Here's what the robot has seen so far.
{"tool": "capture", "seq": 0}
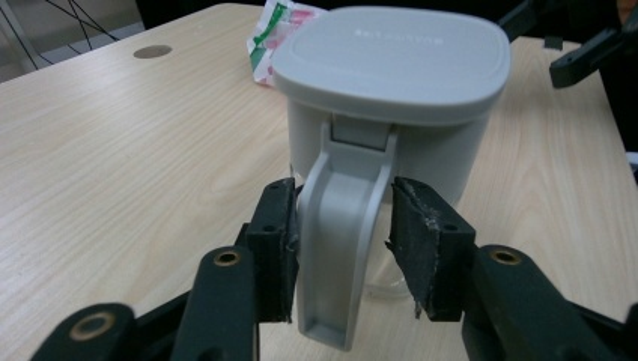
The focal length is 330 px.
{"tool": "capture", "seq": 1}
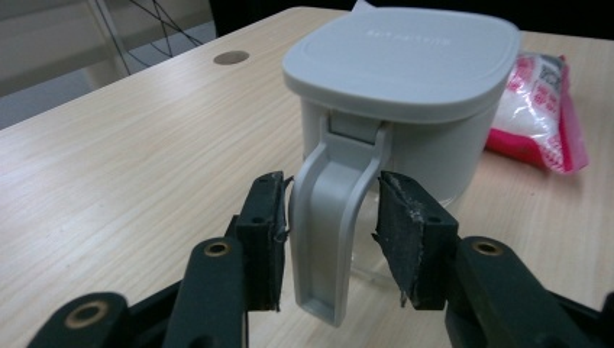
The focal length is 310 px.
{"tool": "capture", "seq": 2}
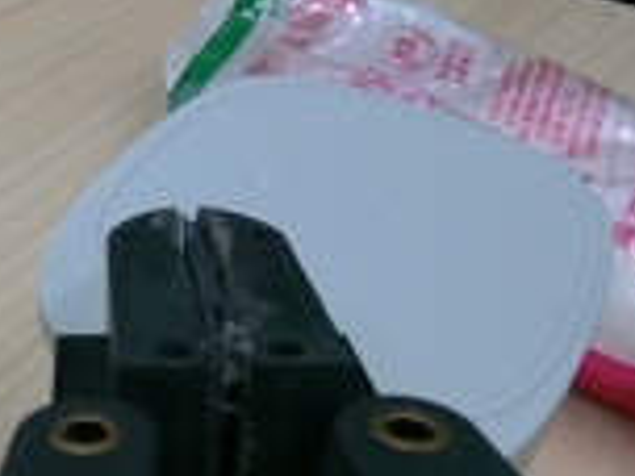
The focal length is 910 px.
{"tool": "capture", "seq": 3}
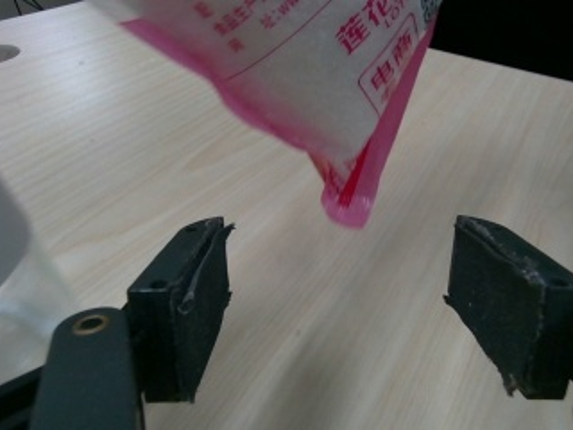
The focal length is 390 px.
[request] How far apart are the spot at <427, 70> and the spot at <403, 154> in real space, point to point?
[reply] 5.4 in
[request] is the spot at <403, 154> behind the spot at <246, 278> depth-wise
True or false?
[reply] True
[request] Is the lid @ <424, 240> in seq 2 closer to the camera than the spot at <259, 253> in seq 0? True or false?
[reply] False
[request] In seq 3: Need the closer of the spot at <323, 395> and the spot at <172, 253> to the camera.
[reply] The spot at <172, 253>
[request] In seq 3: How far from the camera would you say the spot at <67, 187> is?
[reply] 8.3 in
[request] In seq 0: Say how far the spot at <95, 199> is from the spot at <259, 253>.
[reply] 7.8 in
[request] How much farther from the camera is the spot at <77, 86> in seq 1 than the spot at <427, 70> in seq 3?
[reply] 52.4 in
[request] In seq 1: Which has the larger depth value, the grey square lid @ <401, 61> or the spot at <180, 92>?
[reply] The spot at <180, 92>
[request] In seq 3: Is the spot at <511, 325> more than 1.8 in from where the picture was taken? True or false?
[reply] True
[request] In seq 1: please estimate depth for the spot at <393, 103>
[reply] 3.4 in
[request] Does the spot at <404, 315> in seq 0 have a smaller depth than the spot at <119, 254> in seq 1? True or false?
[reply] True
